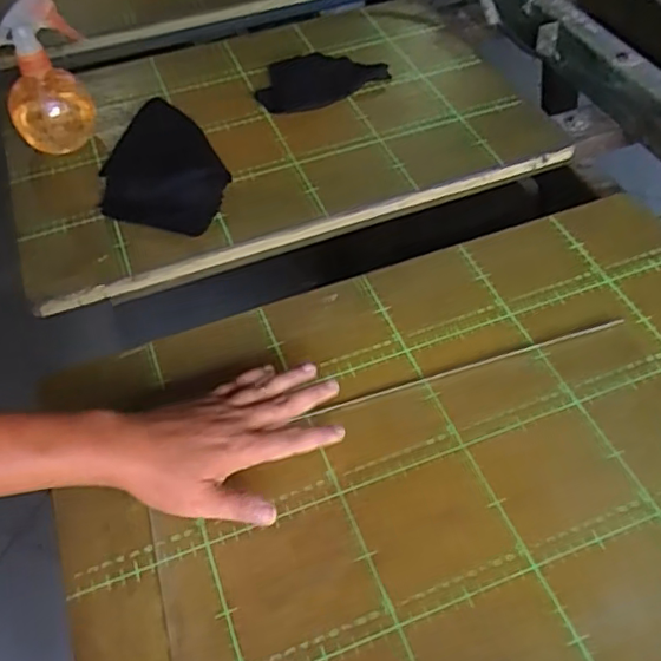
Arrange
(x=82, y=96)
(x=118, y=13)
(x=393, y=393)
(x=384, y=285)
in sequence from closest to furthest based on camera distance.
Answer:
(x=393, y=393) < (x=384, y=285) < (x=82, y=96) < (x=118, y=13)

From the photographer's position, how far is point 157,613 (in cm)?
45.9

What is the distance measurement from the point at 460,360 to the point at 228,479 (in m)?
0.217

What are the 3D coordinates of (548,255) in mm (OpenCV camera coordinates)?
(205, -71, 646)

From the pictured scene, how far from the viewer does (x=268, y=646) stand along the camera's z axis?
0.440 meters

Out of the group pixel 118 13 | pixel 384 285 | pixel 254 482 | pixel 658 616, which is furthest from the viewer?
pixel 118 13

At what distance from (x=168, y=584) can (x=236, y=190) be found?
413mm

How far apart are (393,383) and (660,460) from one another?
0.208m

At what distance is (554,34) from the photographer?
2.738 feet

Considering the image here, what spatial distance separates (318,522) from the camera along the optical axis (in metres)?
0.494

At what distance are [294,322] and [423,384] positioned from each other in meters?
0.131

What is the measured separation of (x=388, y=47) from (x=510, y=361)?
502 millimetres

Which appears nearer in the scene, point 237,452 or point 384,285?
point 237,452

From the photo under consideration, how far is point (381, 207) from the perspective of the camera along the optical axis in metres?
0.695

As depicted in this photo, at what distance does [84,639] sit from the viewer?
453 mm

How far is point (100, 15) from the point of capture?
1113 millimetres

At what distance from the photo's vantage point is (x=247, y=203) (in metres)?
0.716

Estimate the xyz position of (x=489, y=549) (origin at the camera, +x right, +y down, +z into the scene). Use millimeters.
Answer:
(109, 151, 471)

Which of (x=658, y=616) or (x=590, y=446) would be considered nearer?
(x=658, y=616)

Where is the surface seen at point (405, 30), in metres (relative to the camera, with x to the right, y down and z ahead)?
(0.099, -0.398, 0.906)

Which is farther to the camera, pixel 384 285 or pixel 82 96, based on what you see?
pixel 82 96

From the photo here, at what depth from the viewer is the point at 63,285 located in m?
0.649

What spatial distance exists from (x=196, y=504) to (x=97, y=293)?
0.279 m
